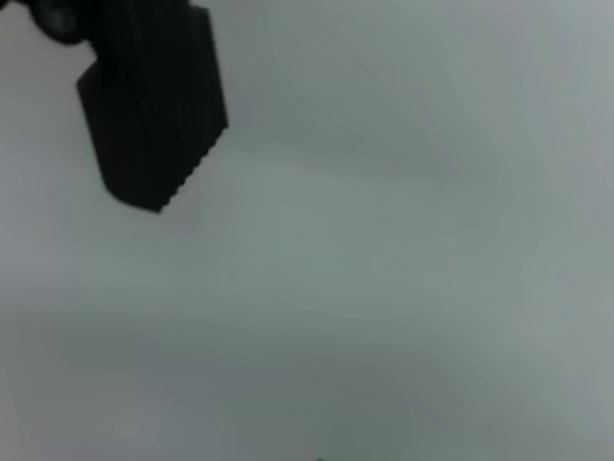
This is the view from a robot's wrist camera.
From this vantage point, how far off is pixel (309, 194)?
approximately 20.6 cm

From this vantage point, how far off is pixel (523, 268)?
approximately 20.3 cm

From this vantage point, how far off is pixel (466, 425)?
approximately 19.7 cm

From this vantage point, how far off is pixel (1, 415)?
approximately 19.8 cm

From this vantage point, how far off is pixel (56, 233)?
approximately 20.5 cm

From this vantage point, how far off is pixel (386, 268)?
approximately 20.3 cm

